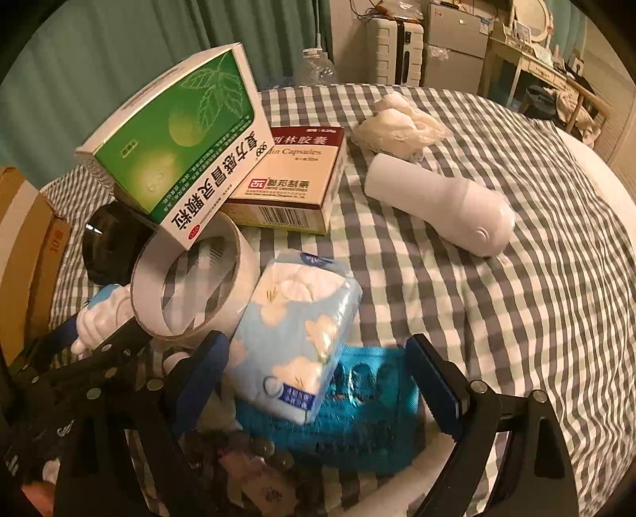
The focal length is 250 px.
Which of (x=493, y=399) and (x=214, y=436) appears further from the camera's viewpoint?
(x=214, y=436)

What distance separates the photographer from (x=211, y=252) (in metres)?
0.155

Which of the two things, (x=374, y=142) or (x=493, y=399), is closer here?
(x=493, y=399)

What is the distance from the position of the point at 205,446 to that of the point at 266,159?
6.73 inches

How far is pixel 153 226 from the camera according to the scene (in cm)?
11.0

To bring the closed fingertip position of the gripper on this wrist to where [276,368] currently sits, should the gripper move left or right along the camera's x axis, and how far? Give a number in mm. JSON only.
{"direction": "left", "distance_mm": 19}

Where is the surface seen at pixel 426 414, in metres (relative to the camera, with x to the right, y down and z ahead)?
(0.053, 0.073, 0.095)

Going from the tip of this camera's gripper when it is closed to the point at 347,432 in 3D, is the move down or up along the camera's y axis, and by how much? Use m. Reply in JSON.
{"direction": "down", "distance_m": 0.043}

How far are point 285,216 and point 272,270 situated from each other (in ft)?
0.114

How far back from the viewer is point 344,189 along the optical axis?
0.533 feet

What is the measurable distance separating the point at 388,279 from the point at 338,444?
92 millimetres

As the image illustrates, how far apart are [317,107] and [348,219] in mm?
147

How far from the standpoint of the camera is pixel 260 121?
121mm

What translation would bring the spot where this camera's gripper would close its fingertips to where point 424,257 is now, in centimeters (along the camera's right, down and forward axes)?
(6.3, -4.2, 1.1)

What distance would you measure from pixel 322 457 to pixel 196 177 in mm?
152

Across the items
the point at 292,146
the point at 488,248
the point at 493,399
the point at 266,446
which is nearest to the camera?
the point at 493,399

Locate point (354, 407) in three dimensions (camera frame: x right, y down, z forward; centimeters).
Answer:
(1.7, 6.8, 10.3)

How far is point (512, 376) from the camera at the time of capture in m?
0.092

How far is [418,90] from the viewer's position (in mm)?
212

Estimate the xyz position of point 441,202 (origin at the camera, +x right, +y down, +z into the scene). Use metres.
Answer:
(0.071, -0.037, 0.125)

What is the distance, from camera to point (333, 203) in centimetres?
15.1

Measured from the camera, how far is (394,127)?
0.142 m

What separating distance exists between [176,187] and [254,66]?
1889mm

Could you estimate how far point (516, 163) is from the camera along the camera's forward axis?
16.8 centimetres

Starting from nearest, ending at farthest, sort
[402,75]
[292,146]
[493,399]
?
1. [493,399]
2. [292,146]
3. [402,75]

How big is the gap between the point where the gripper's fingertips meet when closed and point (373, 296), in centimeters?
3.5

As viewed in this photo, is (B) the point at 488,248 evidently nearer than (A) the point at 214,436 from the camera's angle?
No
